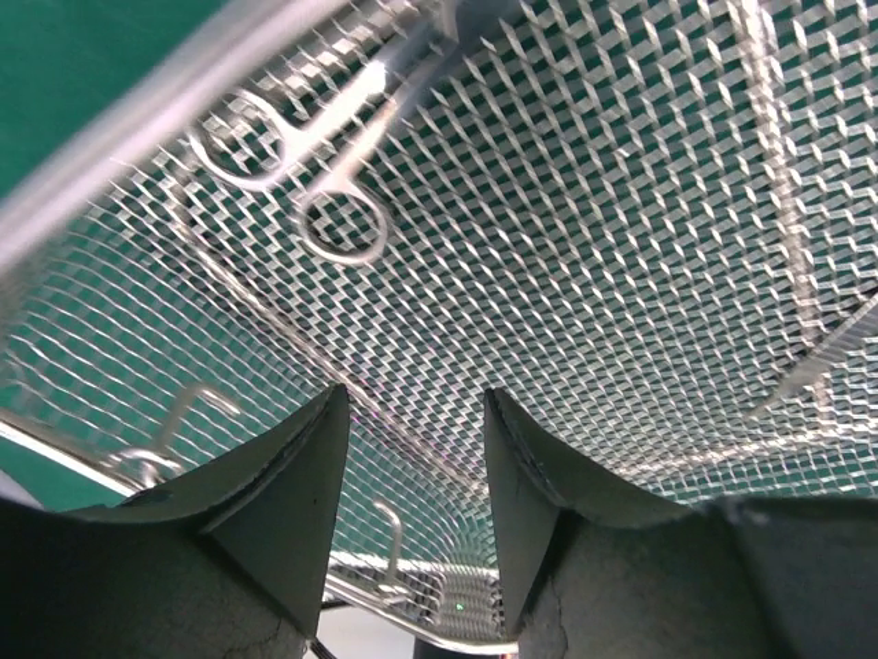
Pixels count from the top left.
Prompt: Are my fingertips within 0.049m of the scissors?
a. Yes
b. No
Response: b

